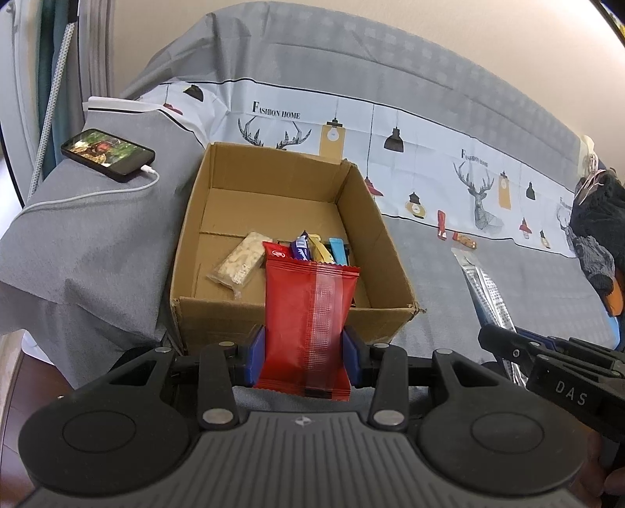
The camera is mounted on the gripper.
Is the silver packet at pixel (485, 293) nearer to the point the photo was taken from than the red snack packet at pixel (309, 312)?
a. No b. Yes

a

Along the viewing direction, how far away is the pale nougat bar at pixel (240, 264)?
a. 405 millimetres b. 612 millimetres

a

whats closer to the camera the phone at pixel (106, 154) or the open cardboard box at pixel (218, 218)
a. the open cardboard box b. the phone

b

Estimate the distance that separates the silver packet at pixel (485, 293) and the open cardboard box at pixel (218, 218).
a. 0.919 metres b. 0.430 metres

b

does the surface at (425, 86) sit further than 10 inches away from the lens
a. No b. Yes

b

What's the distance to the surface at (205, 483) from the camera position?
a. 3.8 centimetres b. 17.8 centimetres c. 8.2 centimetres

a

